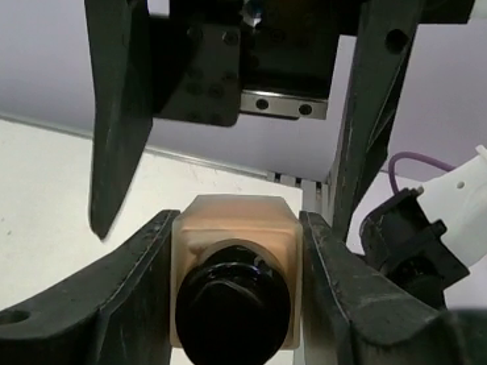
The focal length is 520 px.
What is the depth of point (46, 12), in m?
0.660
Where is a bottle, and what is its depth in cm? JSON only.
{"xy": [237, 245], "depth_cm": 12.1}
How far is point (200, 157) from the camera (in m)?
0.718
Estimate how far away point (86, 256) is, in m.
0.517
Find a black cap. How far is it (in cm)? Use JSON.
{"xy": [234, 305], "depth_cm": 11.0}
